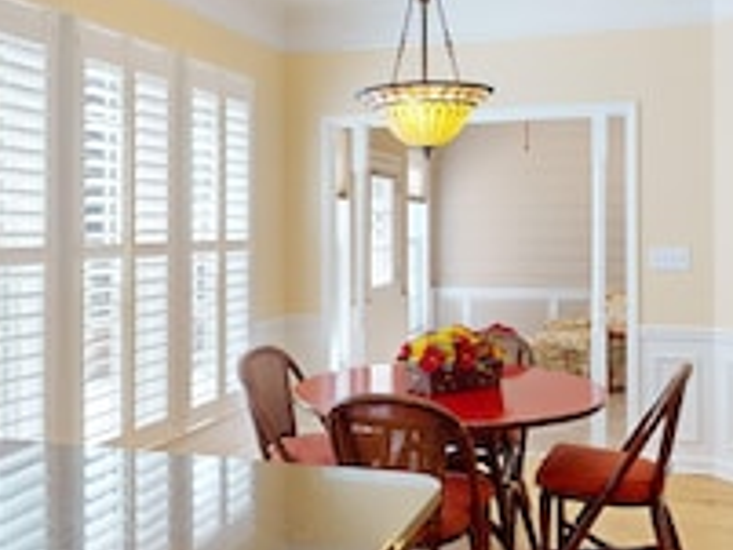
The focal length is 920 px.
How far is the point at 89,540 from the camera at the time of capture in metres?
1.29

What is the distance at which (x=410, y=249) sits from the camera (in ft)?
27.7

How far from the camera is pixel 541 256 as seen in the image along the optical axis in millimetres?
8439

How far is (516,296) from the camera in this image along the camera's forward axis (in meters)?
8.43

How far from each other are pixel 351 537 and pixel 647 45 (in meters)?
4.17

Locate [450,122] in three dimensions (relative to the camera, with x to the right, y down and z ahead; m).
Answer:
(0.35, -0.64, 3.74)

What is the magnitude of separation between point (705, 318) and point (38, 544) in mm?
4159

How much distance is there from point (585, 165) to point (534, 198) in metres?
0.55

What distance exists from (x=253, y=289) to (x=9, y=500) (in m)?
3.63

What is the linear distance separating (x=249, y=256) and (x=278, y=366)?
136 cm

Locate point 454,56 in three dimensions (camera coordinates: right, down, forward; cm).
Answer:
(51, -125, 513)

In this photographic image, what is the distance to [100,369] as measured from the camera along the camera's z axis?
384 cm

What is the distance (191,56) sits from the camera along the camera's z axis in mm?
4481

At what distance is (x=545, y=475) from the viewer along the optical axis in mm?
3326

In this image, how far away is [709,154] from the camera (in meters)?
4.73

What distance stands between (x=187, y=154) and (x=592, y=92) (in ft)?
7.19

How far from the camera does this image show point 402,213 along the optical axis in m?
8.25

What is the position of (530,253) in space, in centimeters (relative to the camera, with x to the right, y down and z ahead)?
(154, -22, 848)
